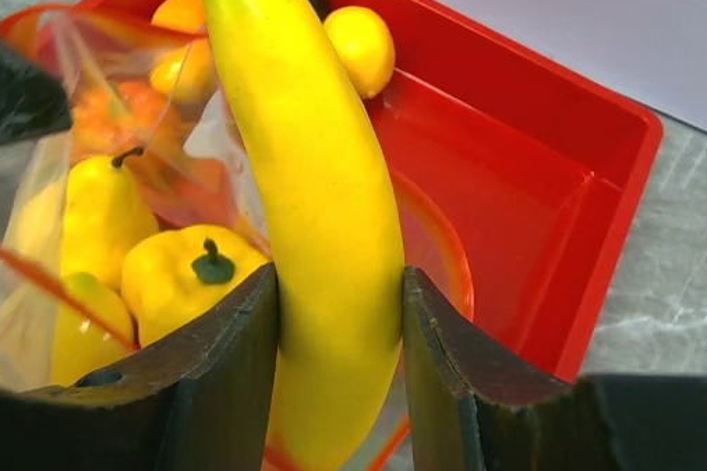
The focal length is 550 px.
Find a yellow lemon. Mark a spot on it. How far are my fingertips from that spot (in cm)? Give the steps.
Where the fingertips would meet: pixel (339, 281), depth ≈ 14.9 cm
Yellow lemon: pixel (359, 34), depth ≈ 46.1 cm
Ahead = object depth - fingertip depth = 46.1 - 14.9 = 31.2 cm
Right of the fingertips ≈ 0.5 cm
Down from the fingertips ≈ -16.9 cm
Straight-line distance = √(ahead² + right² + down²) = √(31.2² + 0.5² + (-16.9)²) = 35.5 cm
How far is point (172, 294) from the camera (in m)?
0.259
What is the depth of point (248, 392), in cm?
10.4
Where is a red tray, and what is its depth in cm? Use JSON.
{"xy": [533, 156], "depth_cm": 49.9}
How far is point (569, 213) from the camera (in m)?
0.475
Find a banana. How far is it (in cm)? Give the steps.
Location: (303, 124)
Opposite edges: (259, 195), (388, 174)
Size in pixels = √((388 - 259)² + (195 - 174)²) = 131 px
Physical size ≈ 3.2 cm
Depth = focal length × physical size / size in pixels = 550 × 3.2 / 131 = 13.4 cm
